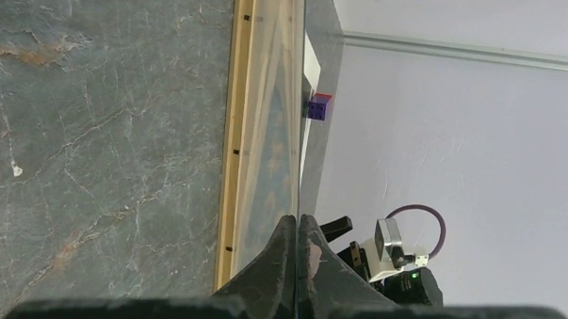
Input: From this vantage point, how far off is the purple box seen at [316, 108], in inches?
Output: 28.2 inches.
